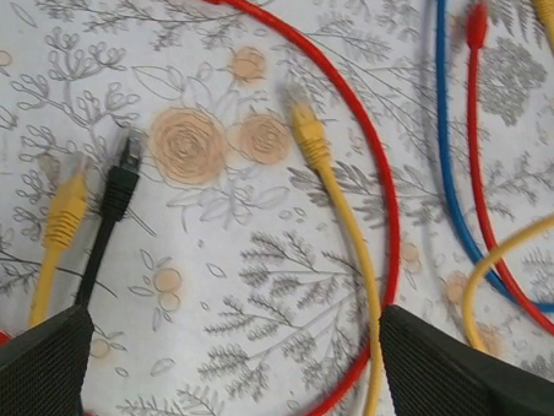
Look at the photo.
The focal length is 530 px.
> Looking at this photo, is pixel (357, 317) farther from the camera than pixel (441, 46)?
no
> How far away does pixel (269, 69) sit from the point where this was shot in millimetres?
283 mm
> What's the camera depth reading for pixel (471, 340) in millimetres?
303 mm
